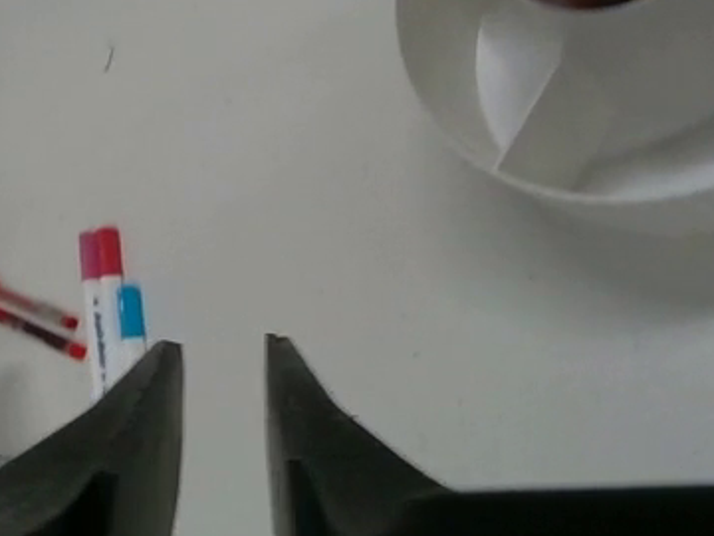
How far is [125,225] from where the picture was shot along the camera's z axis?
44.8 centimetres

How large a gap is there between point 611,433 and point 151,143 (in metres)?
0.287

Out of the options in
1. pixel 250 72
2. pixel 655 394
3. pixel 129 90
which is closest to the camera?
pixel 655 394

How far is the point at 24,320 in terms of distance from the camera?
1.567 feet

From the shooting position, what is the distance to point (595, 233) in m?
0.318

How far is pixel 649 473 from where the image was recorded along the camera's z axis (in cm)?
29.9

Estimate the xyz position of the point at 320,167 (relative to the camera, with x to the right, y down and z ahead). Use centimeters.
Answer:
(-1.9, -4.9, 38.6)

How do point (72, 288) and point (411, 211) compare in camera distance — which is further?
point (72, 288)

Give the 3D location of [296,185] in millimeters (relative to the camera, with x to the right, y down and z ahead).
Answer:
(-31, -41, 391)

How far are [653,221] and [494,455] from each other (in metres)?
0.122

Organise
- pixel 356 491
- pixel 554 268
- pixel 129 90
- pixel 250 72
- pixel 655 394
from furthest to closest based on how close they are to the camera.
pixel 129 90 > pixel 250 72 > pixel 554 268 > pixel 655 394 > pixel 356 491

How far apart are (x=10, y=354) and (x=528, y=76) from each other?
1.185 feet

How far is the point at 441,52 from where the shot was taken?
28.6 cm

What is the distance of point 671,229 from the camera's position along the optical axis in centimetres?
27.3

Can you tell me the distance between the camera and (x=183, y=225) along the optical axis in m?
0.425

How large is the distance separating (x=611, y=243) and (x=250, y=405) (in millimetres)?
184

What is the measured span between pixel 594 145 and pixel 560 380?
91 millimetres

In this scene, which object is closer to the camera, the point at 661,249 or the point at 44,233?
the point at 661,249

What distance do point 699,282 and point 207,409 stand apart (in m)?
0.235

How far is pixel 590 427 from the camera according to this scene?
0.311m

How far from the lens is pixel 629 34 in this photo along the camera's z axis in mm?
217

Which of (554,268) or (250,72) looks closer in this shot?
(554,268)

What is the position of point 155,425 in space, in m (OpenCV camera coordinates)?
(-0.033, 0.026, 0.125)
